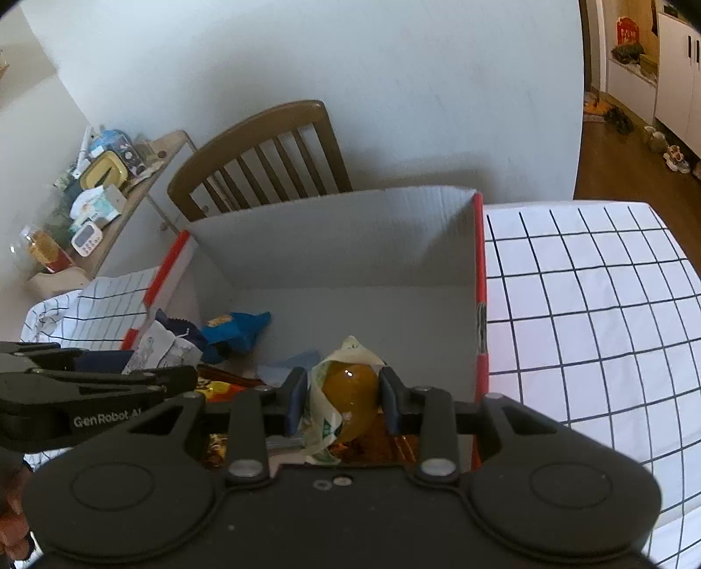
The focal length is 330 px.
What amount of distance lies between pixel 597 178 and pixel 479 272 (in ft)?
5.927

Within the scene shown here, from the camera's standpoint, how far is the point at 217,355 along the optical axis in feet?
0.899

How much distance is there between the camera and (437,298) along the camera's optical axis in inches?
11.36

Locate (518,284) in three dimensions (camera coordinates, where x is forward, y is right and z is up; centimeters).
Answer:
(26.9, 16.0, 1.3)

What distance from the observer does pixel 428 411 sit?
0.081 metres

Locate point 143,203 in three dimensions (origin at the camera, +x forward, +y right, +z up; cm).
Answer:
(70.4, -52.2, 24.6)

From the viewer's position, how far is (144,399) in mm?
119

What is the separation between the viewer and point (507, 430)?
0.066 meters

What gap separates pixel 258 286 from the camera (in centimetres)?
36.1

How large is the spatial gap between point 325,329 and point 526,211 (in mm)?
254

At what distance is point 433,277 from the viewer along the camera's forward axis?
0.287m

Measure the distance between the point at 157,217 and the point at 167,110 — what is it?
396 mm

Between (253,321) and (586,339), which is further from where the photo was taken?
(253,321)

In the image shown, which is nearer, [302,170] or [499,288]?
[499,288]

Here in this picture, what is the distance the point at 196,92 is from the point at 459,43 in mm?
768

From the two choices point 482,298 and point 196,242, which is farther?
point 196,242

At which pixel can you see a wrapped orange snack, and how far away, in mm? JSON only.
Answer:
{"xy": [350, 394], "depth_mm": 119}

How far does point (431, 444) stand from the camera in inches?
2.55
